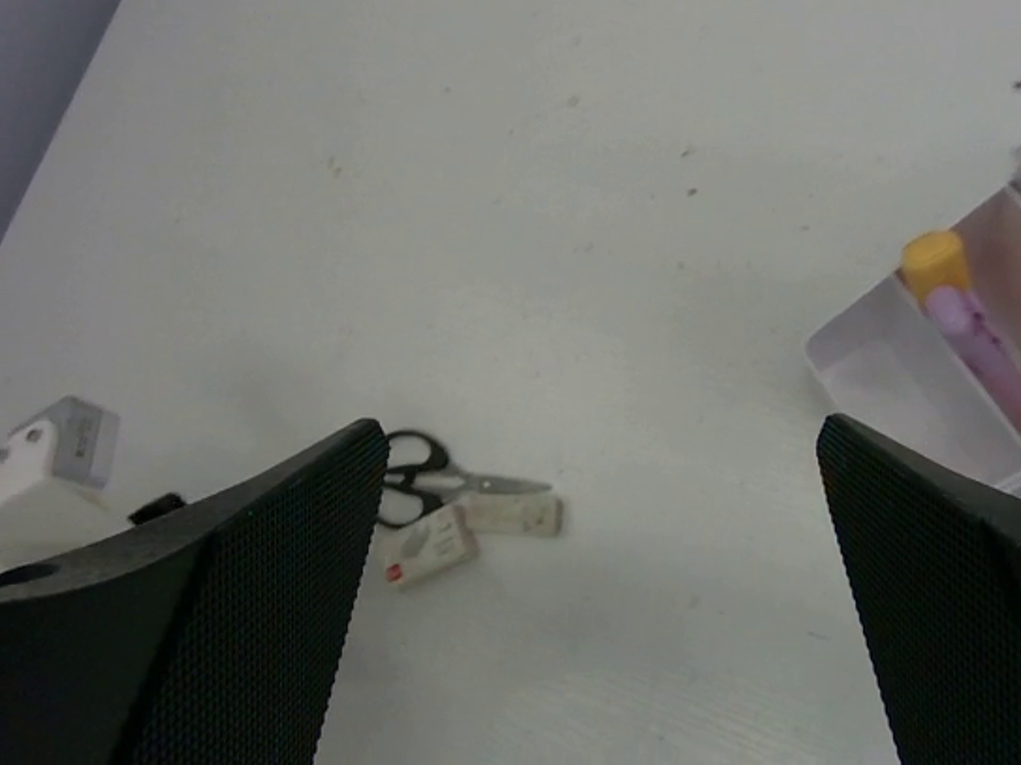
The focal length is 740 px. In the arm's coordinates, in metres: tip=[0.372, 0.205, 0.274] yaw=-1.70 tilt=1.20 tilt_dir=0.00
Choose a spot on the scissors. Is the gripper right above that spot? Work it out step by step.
Scissors: pixel (437, 468)
Where the gripper would land: (764, 501)
Error right in the picture ≈ -0.190 m
Error up in the picture ≈ 0.021 m
Picture right, in the arm's axes = (cos(yaw), sin(yaw)) = (cos(-1.70), sin(-1.70)) = (-0.129, -0.992)
Picture up, in the arm's axes = (-sin(yaw), cos(yaw)) = (0.992, -0.129)
Move = error right × picture right + error up × picture up = -0.190 × (-0.129, -0.992) + 0.021 × (0.992, -0.129) = (0.045, 0.186) m
Target = tip + move = (0.372, 0.205) + (0.045, 0.186) = (0.417, 0.391) m
Length of the move = √(0.045² + 0.186²) = 0.191 m
Lined up (within 0.02 m)? 0.191 ≥ 0.02, so no
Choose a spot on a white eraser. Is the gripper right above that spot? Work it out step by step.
White eraser: pixel (437, 544)
Where the gripper would land: (764, 501)
Error right in the picture ≈ -0.180 m
Error up in the picture ≈ -0.022 m
Picture right, in the arm's axes = (cos(yaw), sin(yaw)) = (cos(-1.70), sin(-1.70)) = (-0.129, -0.992)
Picture up, in the arm's axes = (-sin(yaw), cos(yaw)) = (0.992, -0.129)
Move = error right × picture right + error up × picture up = -0.180 × (-0.129, -0.992) + (-0.022) × (0.992, -0.129) = (0.001, 0.181) m
Target = tip + move = (0.372, 0.205) + (0.001, 0.181) = (0.373, 0.386) m
Length of the move = √(0.001² + 0.181²) = 0.181 m
Lined up (within 0.02 m)? 0.181 ≥ 0.02, so no
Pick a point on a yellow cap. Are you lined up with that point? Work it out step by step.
Yellow cap: pixel (935, 256)
Where the gripper would land: (764, 501)
Error right in the picture ≈ 0.084 m
Error up in the picture ≈ 0.083 m
Picture right, in the arm's axes = (cos(yaw), sin(yaw)) = (cos(-1.70), sin(-1.70)) = (-0.129, -0.992)
Picture up, in the arm's axes = (-sin(yaw), cos(yaw)) = (0.992, -0.129)
Move = error right × picture right + error up × picture up = 0.084 × (-0.129, -0.992) + 0.083 × (0.992, -0.129) = (0.072, -0.094) m
Target = tip + move = (0.372, 0.205) + (0.072, -0.094) = (0.444, 0.111) m
Length of the move = √(0.072² + (-0.094)²) = 0.118 m
Lined up (within 0.02 m)? 0.118 ≥ 0.02, so no
